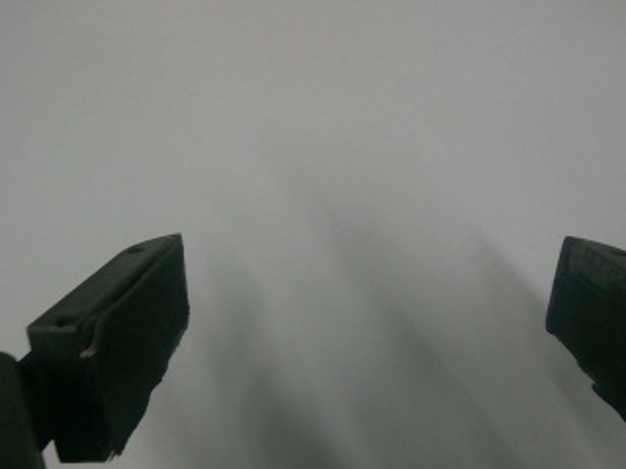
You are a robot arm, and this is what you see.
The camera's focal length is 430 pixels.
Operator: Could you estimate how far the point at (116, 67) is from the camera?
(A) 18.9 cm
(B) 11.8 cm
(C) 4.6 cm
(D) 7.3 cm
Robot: A
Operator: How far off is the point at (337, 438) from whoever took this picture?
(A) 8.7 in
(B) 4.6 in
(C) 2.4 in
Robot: B
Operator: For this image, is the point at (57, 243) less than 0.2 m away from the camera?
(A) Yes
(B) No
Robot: A
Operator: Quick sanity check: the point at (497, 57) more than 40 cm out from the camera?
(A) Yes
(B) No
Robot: B
